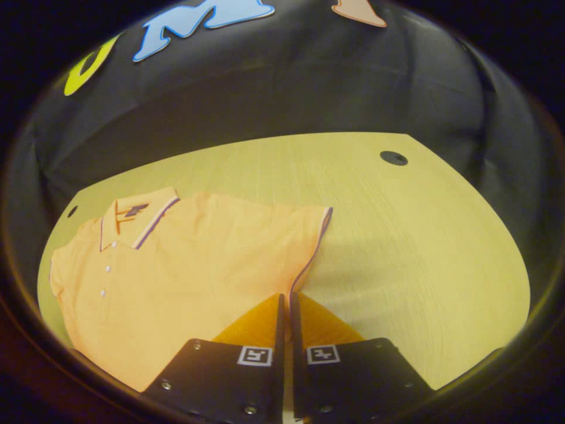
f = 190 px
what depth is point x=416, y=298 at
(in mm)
about 114 millimetres
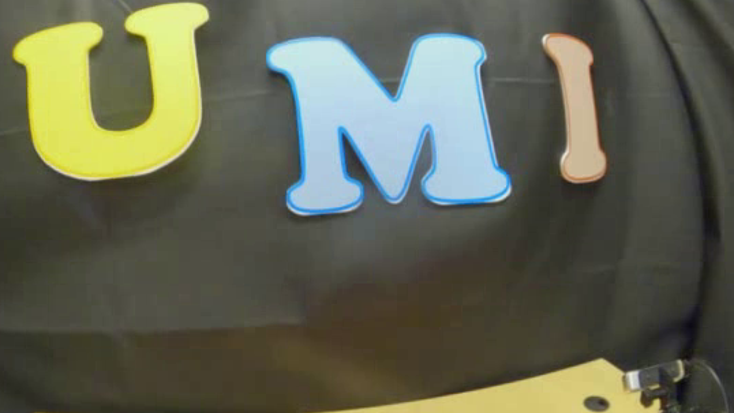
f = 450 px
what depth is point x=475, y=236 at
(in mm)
about 766 millimetres
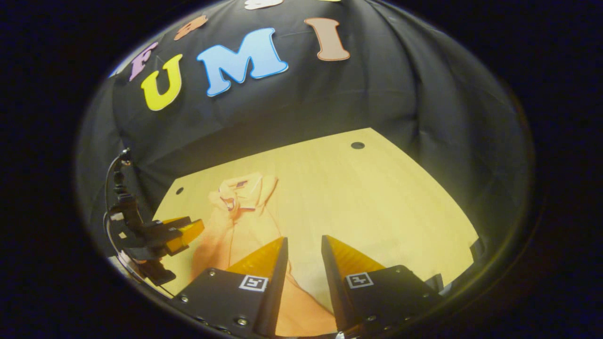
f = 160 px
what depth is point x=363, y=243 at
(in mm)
about 254 millimetres
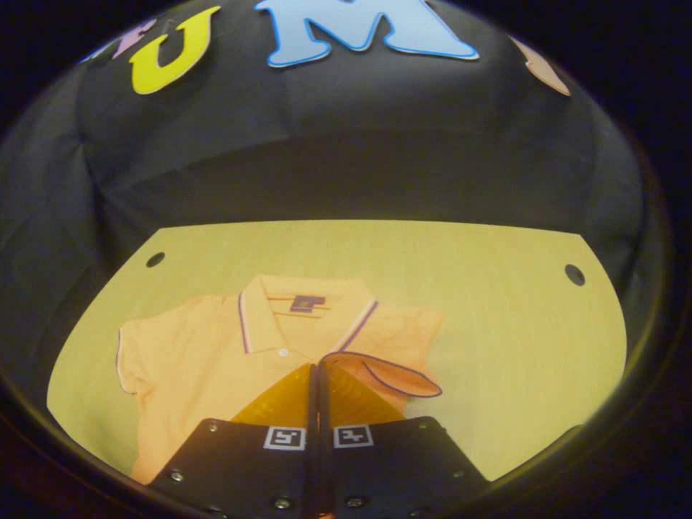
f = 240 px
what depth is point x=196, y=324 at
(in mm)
about 254 millimetres
